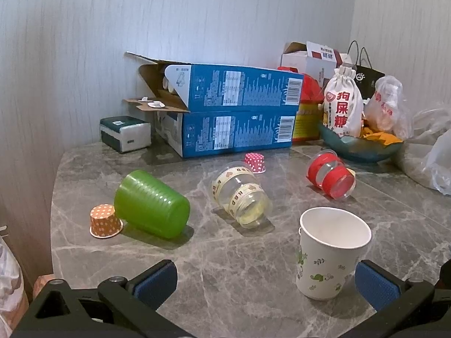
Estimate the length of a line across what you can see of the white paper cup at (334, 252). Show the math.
Physical size ≈ 9.6 cm
Endpoints: (331, 299), (337, 208)
Apparent size = sqrt((337 - 331)^2 + (299 - 208)^2) = 91 px
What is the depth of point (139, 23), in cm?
57.2
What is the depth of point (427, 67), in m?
0.836
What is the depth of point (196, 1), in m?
0.631
